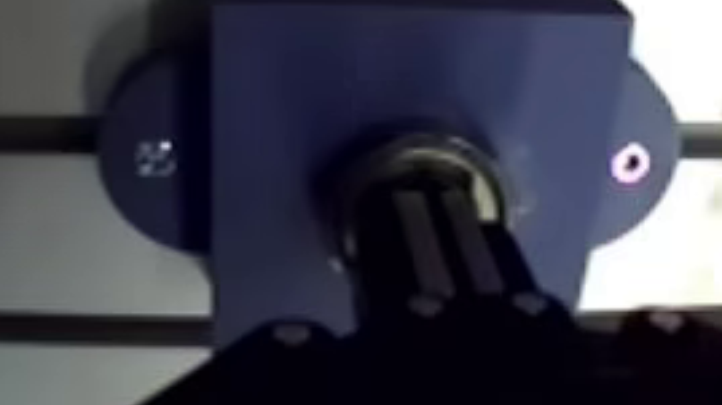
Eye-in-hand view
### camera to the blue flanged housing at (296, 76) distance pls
Somewhere near 17.5 cm.

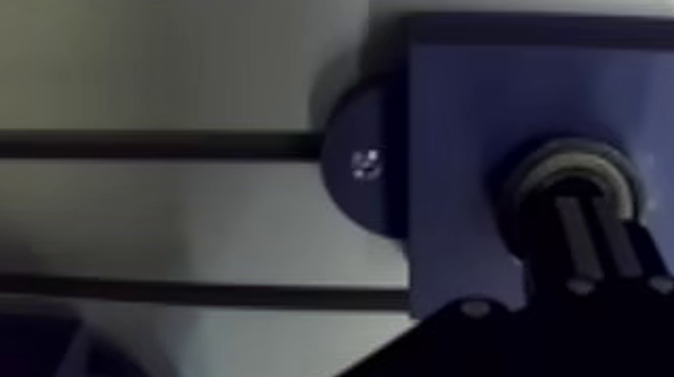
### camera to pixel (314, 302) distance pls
Somewhere near 24.3 cm.

